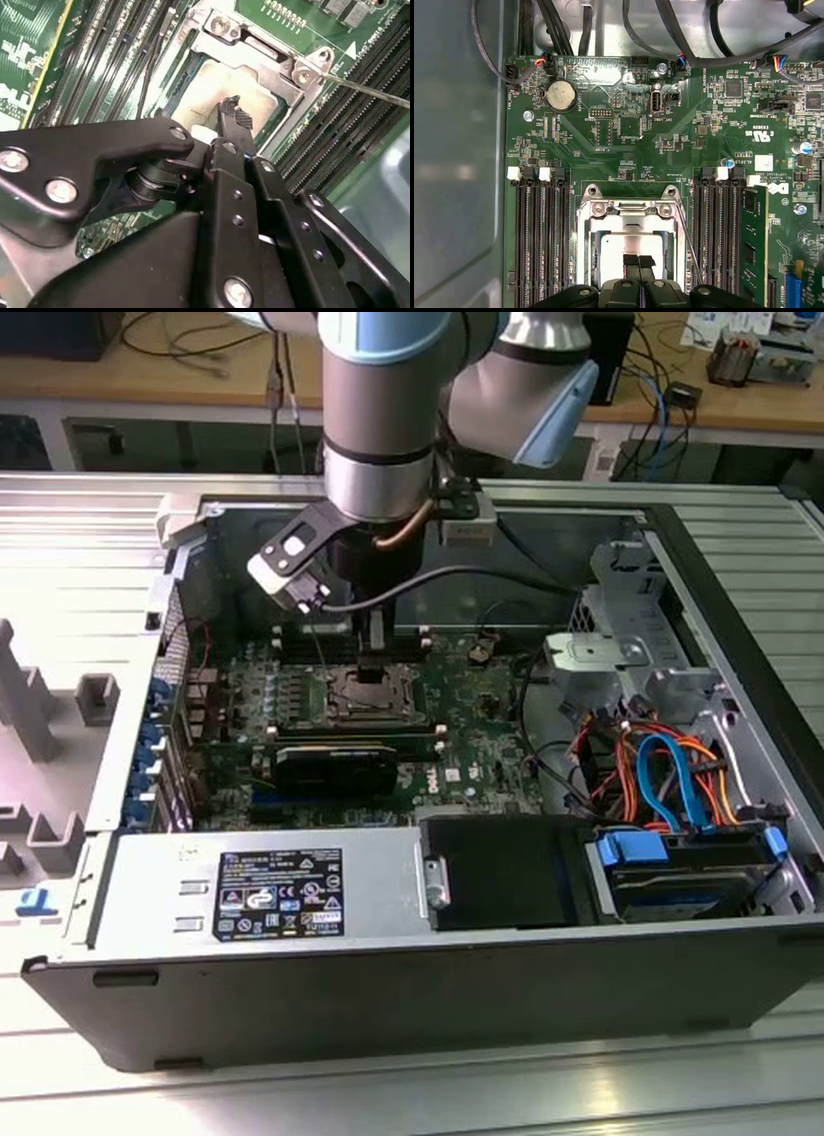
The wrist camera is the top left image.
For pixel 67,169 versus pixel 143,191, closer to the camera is pixel 67,169.
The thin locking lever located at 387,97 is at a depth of 12.1 centimeters.
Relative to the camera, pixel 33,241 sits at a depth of 6.9 centimeters.
